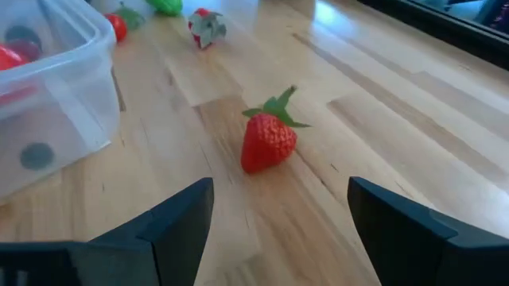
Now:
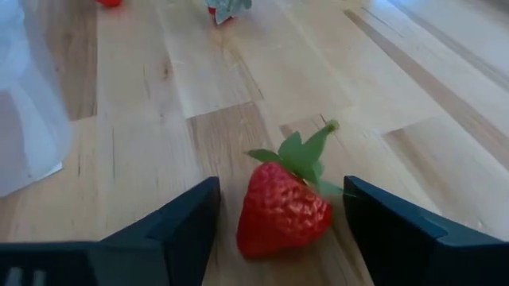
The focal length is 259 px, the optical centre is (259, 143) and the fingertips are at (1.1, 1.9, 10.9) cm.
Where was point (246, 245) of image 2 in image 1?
[247, 163]
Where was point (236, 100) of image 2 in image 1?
[225, 93]
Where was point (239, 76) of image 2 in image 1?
[224, 79]
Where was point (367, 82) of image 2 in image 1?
[311, 76]
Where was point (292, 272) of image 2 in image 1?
[277, 179]
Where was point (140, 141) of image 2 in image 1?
[162, 123]
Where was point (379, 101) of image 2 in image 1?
[321, 85]
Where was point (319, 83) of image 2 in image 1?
[280, 78]
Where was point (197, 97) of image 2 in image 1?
[197, 93]
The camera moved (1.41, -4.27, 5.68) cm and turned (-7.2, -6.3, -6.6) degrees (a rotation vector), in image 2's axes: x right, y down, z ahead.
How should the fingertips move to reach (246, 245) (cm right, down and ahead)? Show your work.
Same point in image 1: (247, 163)
Lens distortion: small
Without the rotation = (247, 163) rotated by (7.2, 6.3, 6.6) degrees = (275, 131)
Shift in y = 131 - 245 = -114 px
Pixels from centre = 131 - 143 = -12 px
Depth = (focal length · move down - pixels from centre · move ahead) / shift = (259 · (-4.27) - (-12) · 5.68) / (-114) = (-1105.93 - (-68.16)) / (-114) = -1037.77 / (-114) = 9.1 cm
Right of the camera = (x - centre x) · depth / focal length = (246 - 259) · 9.1 / 259 = -0.5 cm
Down from the camera = (y - centre y) · depth / focal length = (245 - 143) · 9.1 / 259 = 3.6 cm
Offset = (right, down, depth) - fingertips = (-0.5, 3.6, 9.1) - (1.1, 1.9, 10.9) = (-1.6, 1.7, -1.8) cm
Between the fingers? yes
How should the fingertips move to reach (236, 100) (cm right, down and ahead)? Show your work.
Same point in image 1: (225, 93)
Lens distortion: small
Without the rotation = (225, 93) rotated by (7.2, 6.3, 6.6) degrees = (261, 57)
Shift in y = 57 - 100 = -43 px
Pixels from centre = 57 - 143 = -86 px
Depth = (focal length · move down - pixels from centre · move ahead) / shift = (259 · (-4.27) - (-86) · 5.68) / (-43) = (-1105.93 - (-488.48)) / (-43) = -617.45 / (-43) = 14.4 cm
Right of the camera = (x - centre x) · depth / focal length = (236 - 259) · 14.4 / 259 = -1.3 cm
Down from the camera = (y - centre y) · depth / focal length = (100 - 143) · 14.4 / 259 = -2.4 cm
Offset = (right, down, depth) - fingertips = (-1.3, -2.4, 14.4) - (1.1, 1.9, 10.9) = (-2.4, -4.3, 3.5) cm
Between the fingers? no
